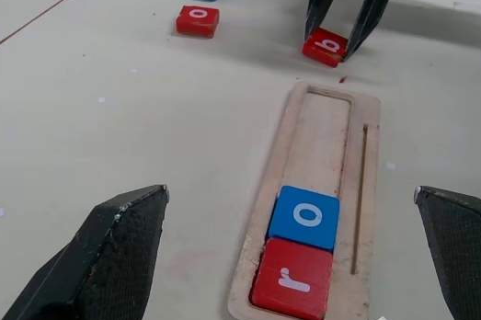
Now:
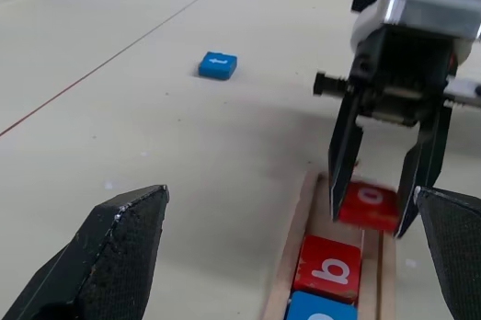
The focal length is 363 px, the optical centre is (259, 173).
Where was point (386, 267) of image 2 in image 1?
[368, 167]
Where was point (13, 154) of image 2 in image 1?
[2, 71]
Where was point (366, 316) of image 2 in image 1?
[348, 207]
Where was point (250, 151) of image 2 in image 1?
[239, 67]
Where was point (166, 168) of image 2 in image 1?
[157, 83]
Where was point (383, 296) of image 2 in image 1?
[363, 191]
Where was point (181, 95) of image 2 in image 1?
[169, 14]
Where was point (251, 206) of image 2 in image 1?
[241, 116]
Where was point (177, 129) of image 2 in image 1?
[166, 46]
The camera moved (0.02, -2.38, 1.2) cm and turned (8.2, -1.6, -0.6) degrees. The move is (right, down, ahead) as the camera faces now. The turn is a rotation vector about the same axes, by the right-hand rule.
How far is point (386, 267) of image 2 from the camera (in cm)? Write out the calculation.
Same point in image 1: (368, 167)
Lens distortion: small
Corrected for the turn = (368, 167) rotated by (-8.2, 1.6, 0.6) degrees = (380, 221)
Parallax in y = 221 - 267 = -46 px
Pixels from centre = 221 - 173 = 48 px
Depth = (focal length * move down - pixels from centre * move ahead) / parallax = (363 * (-2.38) - 48 * 1.2) / (-46) = (-863.94 - 57.6) / (-46) = -921.54 / (-46) = 20.0 cm
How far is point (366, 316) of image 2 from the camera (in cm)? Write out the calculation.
Same point in image 1: (348, 207)
Lens distortion: small
Corrected for the turn = (348, 207) rotated by (-8.2, 1.6, 0.6) degrees = (361, 262)
Parallax in y = 262 - 316 = -54 px
Pixels from centre = 262 - 173 = 89 px
Depth = (focal length * move down - pixels from centre * move ahead) / parallax = (363 * (-2.38) - 89 * 1.2) / (-54) = (-863.94 - 106.8) / (-54) = -970.74 / (-54) = 18.0 cm
